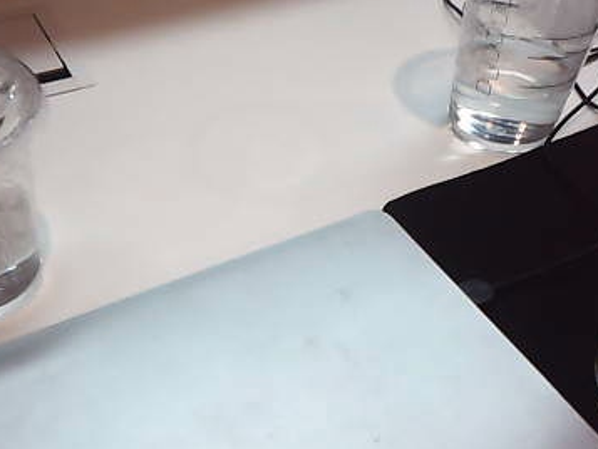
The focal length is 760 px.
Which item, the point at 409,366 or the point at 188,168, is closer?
the point at 409,366

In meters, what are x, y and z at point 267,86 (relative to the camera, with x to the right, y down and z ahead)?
(-0.022, -0.095, 0.526)

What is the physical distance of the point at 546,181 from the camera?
0.459 meters

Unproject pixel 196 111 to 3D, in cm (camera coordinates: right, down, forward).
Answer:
(-6.7, -7.4, 50.0)

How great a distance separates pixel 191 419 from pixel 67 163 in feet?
0.684

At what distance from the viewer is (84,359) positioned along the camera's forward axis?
0.327 m

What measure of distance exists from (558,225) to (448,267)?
75 millimetres

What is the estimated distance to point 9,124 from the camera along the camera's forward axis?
0.303 meters

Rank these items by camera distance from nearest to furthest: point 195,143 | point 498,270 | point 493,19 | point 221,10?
1. point 498,270
2. point 493,19
3. point 195,143
4. point 221,10

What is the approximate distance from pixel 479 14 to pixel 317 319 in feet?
0.686

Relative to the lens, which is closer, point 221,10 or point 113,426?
point 113,426

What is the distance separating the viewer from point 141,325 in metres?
0.342

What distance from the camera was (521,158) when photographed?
0.475 meters

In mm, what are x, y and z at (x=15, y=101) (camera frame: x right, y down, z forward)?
(-117, -51, 311)

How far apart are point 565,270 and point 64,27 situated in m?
0.391

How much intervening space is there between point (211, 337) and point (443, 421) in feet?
0.349

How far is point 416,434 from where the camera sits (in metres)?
0.312

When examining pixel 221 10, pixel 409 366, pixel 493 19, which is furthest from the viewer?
pixel 221 10

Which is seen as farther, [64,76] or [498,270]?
[64,76]

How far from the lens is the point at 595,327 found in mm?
378

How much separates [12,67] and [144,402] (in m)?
0.154

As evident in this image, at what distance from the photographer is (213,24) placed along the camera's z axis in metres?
0.581

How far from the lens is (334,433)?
0.309 meters
